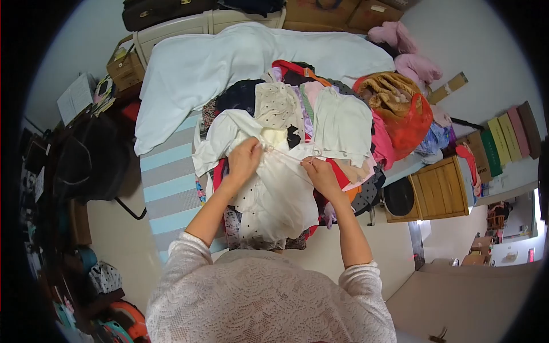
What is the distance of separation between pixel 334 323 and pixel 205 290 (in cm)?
19.6

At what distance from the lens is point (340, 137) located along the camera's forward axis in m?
0.66

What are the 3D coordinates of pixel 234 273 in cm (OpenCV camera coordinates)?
(-8.7, 16.2, 27.0)

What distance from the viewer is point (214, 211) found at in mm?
382

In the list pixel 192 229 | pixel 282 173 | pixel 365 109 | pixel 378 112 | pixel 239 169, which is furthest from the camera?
pixel 378 112

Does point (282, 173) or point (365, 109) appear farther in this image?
point (365, 109)

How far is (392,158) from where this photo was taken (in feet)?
2.58

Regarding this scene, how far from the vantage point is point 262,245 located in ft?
2.31

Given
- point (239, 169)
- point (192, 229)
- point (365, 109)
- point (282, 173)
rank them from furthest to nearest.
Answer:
1. point (365, 109)
2. point (282, 173)
3. point (239, 169)
4. point (192, 229)

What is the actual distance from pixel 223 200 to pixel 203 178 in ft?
1.26

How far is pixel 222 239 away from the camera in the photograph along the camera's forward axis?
0.70m

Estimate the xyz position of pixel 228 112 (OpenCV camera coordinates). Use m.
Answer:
(-0.187, -0.230, 0.544)

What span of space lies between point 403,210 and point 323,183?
1.05m

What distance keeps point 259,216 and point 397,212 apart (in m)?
1.02

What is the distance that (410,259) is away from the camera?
152.0cm

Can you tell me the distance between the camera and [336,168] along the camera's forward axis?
0.71 meters

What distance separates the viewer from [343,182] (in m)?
0.71

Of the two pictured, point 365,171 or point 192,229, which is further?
point 365,171

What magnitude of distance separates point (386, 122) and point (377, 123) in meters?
0.08

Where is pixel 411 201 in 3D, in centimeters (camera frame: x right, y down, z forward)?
(97.7, 16.1, 108.5)

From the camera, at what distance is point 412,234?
1609 mm

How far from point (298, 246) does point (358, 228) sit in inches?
18.27
